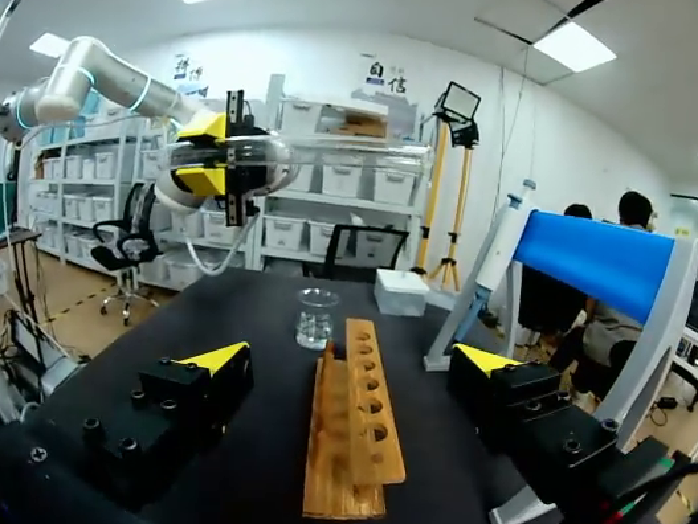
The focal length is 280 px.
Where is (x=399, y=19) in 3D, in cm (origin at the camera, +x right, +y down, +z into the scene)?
(42.6, -207.5, 168.9)

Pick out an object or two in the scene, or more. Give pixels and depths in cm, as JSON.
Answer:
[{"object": "rack", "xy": [355, 425], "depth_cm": 18.5}]

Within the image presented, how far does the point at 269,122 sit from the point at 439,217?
1619mm

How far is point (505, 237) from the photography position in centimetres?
29.3

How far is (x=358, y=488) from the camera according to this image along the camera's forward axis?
0.179 meters

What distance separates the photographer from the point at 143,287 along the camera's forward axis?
2060 millimetres

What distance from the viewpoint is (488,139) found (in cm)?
222.7

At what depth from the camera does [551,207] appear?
2387mm

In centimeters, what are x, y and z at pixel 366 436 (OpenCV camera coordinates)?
(1.2, 12.7, 17.4)

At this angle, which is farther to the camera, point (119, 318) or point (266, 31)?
point (266, 31)

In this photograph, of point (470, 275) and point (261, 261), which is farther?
point (261, 261)

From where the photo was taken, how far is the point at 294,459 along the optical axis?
0.219 m

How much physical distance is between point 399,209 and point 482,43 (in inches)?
72.36

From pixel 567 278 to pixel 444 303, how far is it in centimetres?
42.1

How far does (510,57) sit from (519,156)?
1033 millimetres

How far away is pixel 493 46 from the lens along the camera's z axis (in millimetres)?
1726

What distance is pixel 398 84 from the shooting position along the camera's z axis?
2117 mm

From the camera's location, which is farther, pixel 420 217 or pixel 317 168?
pixel 420 217
